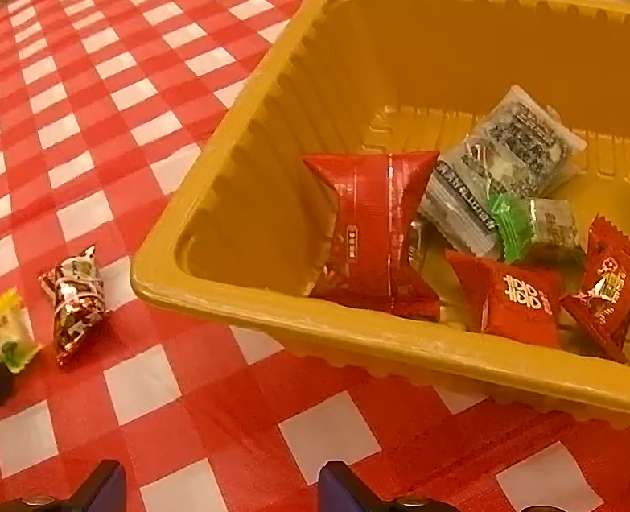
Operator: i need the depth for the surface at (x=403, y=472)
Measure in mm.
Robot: approximately 190 mm
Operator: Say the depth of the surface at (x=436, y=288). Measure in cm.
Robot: approximately 24 cm
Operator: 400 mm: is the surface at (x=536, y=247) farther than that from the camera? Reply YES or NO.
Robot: NO
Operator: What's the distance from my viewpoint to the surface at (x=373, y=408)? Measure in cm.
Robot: approximately 21 cm
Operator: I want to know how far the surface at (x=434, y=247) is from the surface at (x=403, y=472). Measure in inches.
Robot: approximately 4 in
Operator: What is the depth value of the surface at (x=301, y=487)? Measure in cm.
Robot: approximately 19 cm
